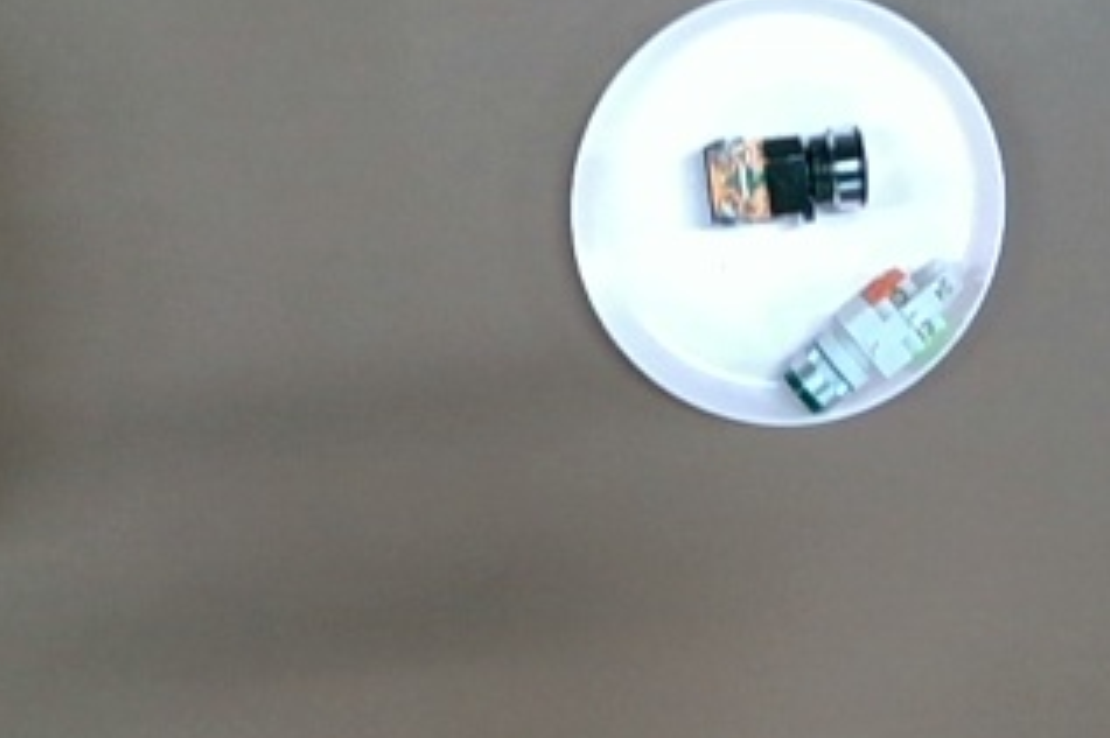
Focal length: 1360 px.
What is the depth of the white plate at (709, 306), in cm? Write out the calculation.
Actual size ≈ 18.5 cm
Edge pixels: (572, 206), (1003, 206)
Size in pixels = 1003 - 572 = 431 px
Distance = focal length * actual size / size in pixels = 1360 * 18.5 / 431 = 58.4 cm
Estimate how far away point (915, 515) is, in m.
0.622
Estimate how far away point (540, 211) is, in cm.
59.5
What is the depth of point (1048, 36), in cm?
57.6
